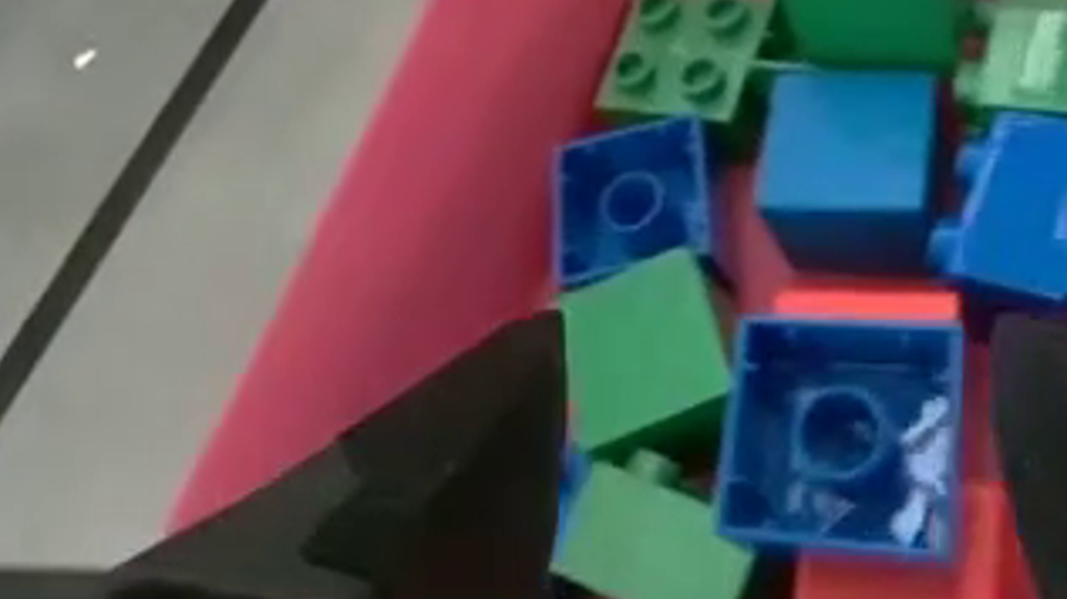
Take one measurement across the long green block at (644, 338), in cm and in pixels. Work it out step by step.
Real size ≈ 3.2 cm
Endpoints: (637, 264), (655, 445)
Size in pixels = sqrt((655 - 637)^2 + (445 - 264)^2) = 182 px
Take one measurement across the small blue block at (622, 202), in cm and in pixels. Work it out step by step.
Real size ≈ 3.1 cm
Endpoints: (557, 212), (707, 191)
Size in pixels = sqrt((707 - 557)^2 + (212 - 191)^2) = 151 px
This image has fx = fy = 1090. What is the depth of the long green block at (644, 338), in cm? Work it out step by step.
Distance = focal length * real size / size in pixels = 1090 * 3.2 / 182 = 19.2 cm
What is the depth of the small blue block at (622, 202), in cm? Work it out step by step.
Distance = focal length * real size / size in pixels = 1090 * 3.1 / 151 = 22.4 cm
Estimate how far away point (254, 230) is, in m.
1.450
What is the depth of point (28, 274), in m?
1.560
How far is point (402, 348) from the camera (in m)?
0.200
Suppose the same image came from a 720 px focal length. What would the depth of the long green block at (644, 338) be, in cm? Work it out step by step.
Distance = focal length * real size / size in pixels = 720 * 3.2 / 182 = 12.7 cm
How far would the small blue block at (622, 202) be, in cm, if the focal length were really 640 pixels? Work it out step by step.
Distance = focal length * real size / size in pixels = 640 * 3.1 / 151 = 13.1 cm
